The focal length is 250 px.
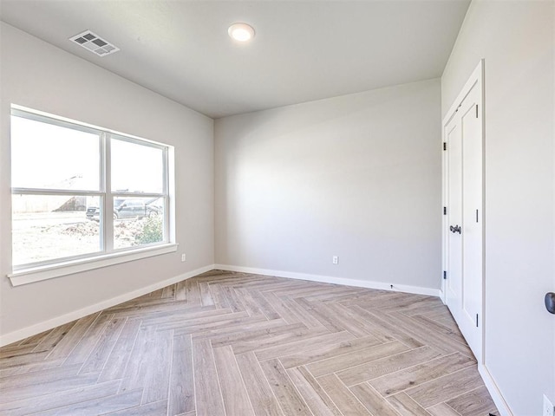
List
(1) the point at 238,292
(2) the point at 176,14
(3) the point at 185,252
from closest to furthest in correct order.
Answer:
(2) the point at 176,14 < (1) the point at 238,292 < (3) the point at 185,252

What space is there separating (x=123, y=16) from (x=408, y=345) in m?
3.64

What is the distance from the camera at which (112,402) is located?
156 centimetres

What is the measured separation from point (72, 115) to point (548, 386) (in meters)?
4.00

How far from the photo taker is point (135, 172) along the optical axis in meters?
3.48

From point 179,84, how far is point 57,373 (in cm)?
319

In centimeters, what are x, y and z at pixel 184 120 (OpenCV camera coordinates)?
(-149, -141, 406)

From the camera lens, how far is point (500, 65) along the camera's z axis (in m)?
1.48

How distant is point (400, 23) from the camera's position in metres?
2.23

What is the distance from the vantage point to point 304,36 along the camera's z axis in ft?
7.82

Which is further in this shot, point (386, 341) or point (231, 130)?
point (231, 130)

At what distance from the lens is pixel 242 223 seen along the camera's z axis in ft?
14.8

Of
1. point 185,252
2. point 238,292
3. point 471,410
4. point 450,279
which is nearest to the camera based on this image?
point 471,410

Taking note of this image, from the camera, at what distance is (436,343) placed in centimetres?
216

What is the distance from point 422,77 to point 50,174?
14.3 ft

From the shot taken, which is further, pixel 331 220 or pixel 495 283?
pixel 331 220

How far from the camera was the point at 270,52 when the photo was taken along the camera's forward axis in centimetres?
263

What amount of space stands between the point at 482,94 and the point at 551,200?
105 centimetres

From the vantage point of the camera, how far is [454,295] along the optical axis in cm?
258

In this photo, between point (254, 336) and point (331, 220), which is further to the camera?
point (331, 220)

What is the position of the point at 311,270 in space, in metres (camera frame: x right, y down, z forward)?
(0.54, 0.98, 3.98)

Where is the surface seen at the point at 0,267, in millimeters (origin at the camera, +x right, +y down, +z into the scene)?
(-2340, 502, 2146)

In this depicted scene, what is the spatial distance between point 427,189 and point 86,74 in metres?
4.21
